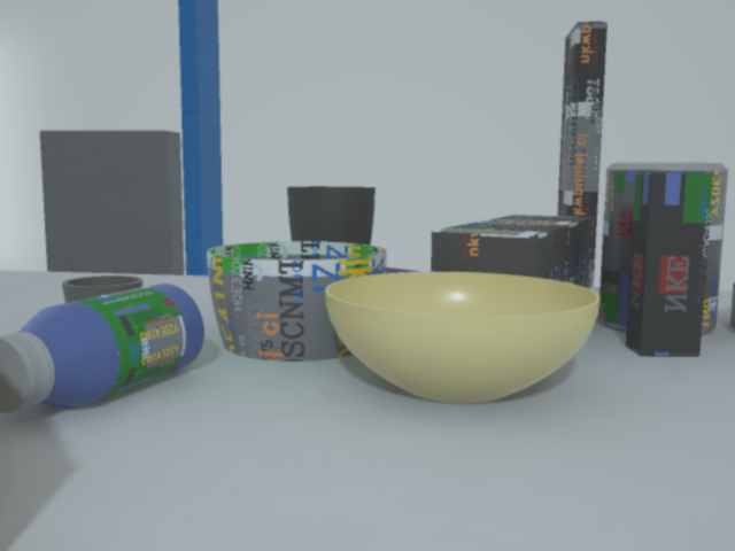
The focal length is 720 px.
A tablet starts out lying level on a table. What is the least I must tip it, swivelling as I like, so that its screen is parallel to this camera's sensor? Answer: 82 degrees
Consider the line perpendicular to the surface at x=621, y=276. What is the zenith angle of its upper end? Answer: 90 degrees
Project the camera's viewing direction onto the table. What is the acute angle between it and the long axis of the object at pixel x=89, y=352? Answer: 24 degrees
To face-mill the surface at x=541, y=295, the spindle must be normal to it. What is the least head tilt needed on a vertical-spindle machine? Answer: 77 degrees
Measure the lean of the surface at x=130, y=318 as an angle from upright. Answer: 40 degrees
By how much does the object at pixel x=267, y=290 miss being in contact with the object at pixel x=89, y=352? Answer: 3 centimeters
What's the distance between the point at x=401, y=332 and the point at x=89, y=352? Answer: 13 centimeters
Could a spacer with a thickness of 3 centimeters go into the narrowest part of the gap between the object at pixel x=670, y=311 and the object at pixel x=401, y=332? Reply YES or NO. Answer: YES
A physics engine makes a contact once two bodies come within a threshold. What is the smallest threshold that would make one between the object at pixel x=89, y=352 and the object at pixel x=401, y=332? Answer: 7 centimeters
